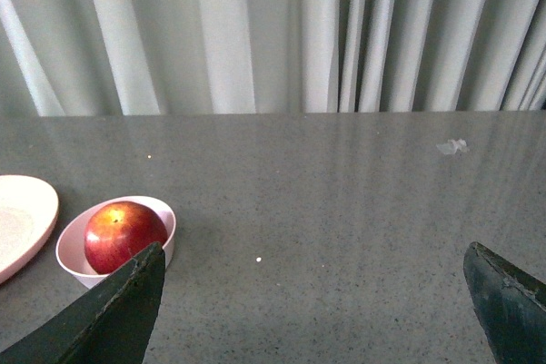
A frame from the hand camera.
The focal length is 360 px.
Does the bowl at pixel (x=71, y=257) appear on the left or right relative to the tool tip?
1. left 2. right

1

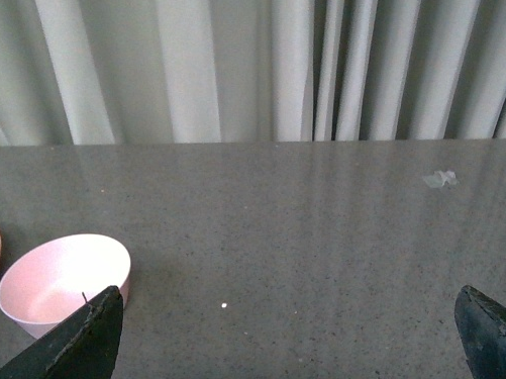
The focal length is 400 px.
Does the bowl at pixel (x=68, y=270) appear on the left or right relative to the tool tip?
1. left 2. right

1

